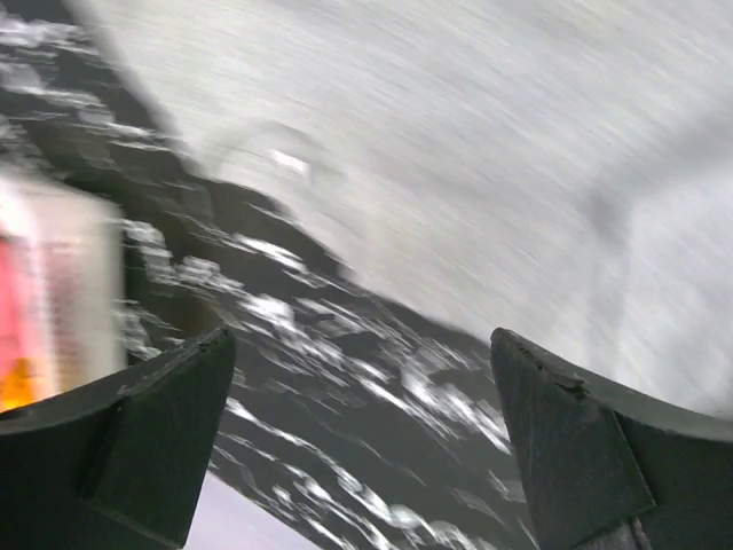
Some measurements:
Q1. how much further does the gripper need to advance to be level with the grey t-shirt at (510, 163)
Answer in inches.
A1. 5.7 inches.

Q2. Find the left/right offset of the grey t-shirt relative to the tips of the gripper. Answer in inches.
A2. 3.4 inches to the right.

